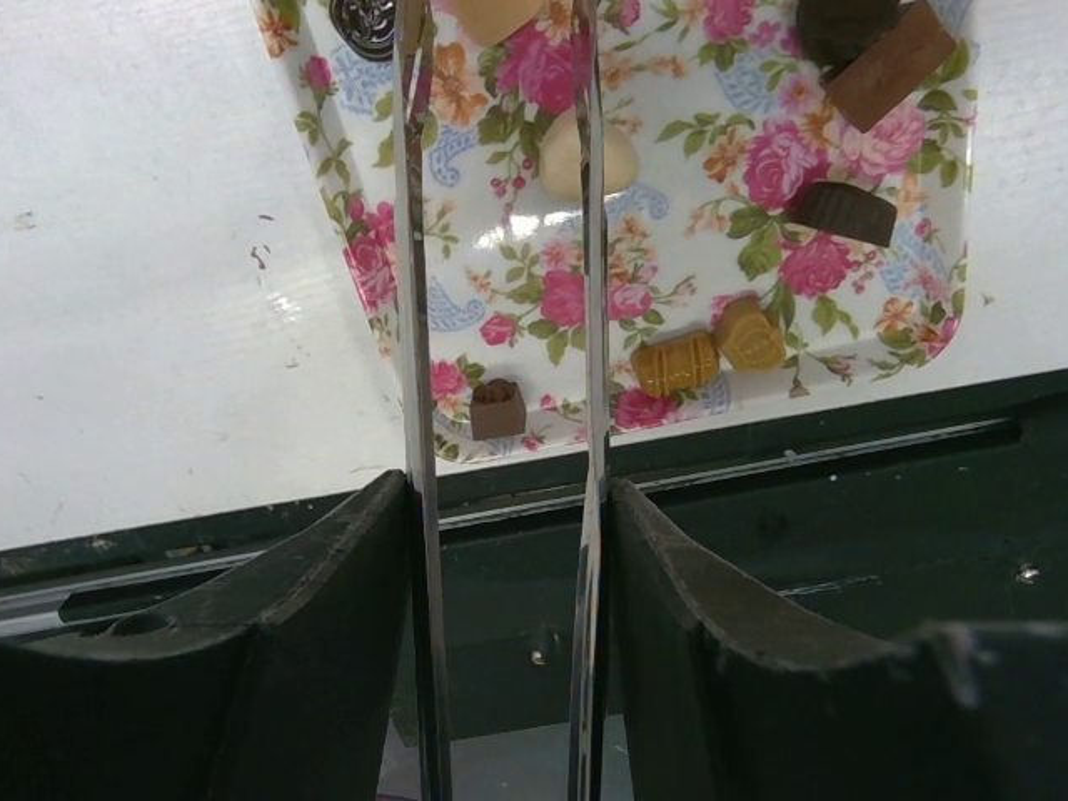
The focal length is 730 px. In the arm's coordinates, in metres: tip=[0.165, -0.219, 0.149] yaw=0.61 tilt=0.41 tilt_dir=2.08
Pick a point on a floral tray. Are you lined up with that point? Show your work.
Floral tray: pixel (716, 100)
Spot straight below the gripper: (508, 286)
Error right in the picture ≈ 0.070 m
Error up in the picture ≈ 0.064 m
Picture right, in the arm's axes = (cos(yaw), sin(yaw)) = (cos(0.61), sin(0.61)) = (0.820, 0.573)
Picture up, in the arm's axes = (-sin(yaw), cos(yaw)) = (-0.573, 0.820)
Move = error right × picture right + error up × picture up = 0.070 × (0.820, 0.573) + 0.064 × (-0.573, 0.820) = (0.021, 0.093) m
Goal = tip + move = (0.165, -0.219) + (0.021, 0.093) = (0.186, -0.126) m
Length of the move = √(0.021² + 0.093²) = 0.095 m
Lined up (within 0.02 m)? 0.095 ≥ 0.02, so no
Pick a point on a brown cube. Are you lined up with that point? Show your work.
Brown cube: pixel (494, 408)
Spot straight below the gripper: (508, 286)
Error right in the picture ≈ -0.005 m
Error up in the picture ≈ -0.043 m
Picture right, in the arm's axes = (cos(yaw), sin(yaw)) = (cos(0.61), sin(0.61)) = (0.820, 0.573)
Picture up, in the arm's axes = (-sin(yaw), cos(yaw)) = (-0.573, 0.820)
Move = error right × picture right + error up × picture up = -0.005 × (0.820, 0.573) + (-0.043) × (-0.573, 0.820) = (0.021, -0.038) m
Goal = tip + move = (0.165, -0.219) + (0.021, -0.038) = (0.186, -0.257) m
Length of the move = √(0.021² + (-0.038)²) = 0.043 m
Lined up (within 0.02 m)? 0.043 ≥ 0.02, so no
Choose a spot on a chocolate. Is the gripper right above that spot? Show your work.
Chocolate: pixel (908, 54)
Spot straight below the gripper: (508, 286)
Error right in the picture ≈ 0.125 m
Error up in the picture ≈ 0.079 m
Picture right, in the arm's axes = (cos(yaw), sin(yaw)) = (cos(0.61), sin(0.61)) = (0.820, 0.573)
Picture up, in the arm's axes = (-sin(yaw), cos(yaw)) = (-0.573, 0.820)
Move = error right × picture right + error up × picture up = 0.125 × (0.820, 0.573) + 0.079 × (-0.573, 0.820) = (0.057, 0.136) m
Goal = tip + move = (0.165, -0.219) + (0.057, 0.136) = (0.222, -0.083) m
Length of the move = √(0.057² + 0.136²) = 0.147 m
Lined up (within 0.02 m)? 0.147 ≥ 0.02, so no
